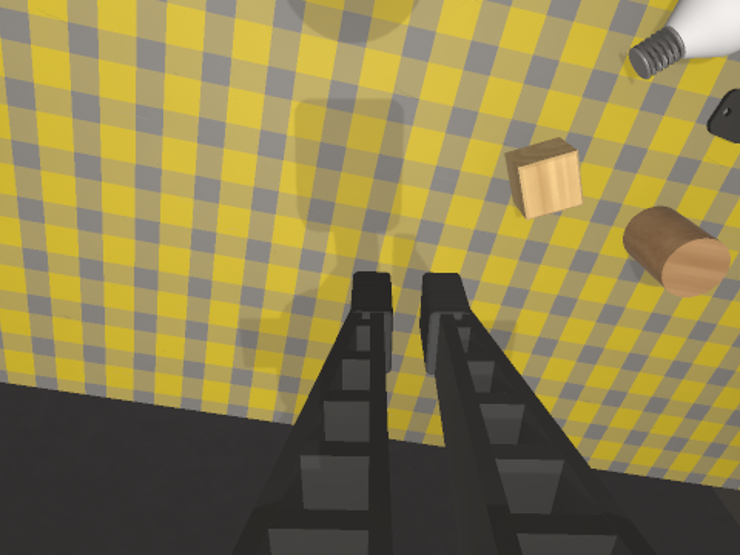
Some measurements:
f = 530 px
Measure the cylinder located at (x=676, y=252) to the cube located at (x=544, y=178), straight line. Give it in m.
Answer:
About 0.076m
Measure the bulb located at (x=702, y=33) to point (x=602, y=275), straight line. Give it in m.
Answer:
About 0.139m
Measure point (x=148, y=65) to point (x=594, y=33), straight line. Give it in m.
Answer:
About 0.218m
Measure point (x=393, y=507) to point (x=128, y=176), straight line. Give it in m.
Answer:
About 1.506m
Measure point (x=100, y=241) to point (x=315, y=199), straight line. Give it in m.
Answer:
About 0.127m
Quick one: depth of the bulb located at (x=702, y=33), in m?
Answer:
About 0.232m
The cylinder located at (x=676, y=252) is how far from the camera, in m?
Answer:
About 0.267m
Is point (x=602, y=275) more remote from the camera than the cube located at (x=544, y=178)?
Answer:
Yes
